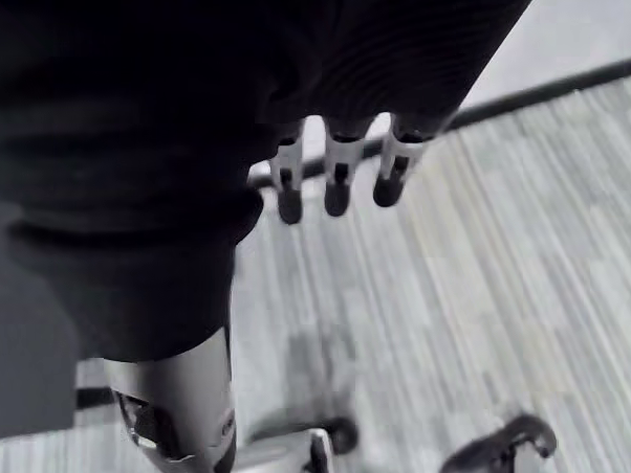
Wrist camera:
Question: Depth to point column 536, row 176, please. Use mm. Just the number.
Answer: 657

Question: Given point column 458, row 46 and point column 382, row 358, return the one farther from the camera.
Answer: point column 382, row 358

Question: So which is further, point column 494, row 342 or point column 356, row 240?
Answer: point column 356, row 240

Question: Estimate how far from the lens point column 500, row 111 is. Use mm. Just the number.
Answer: 721

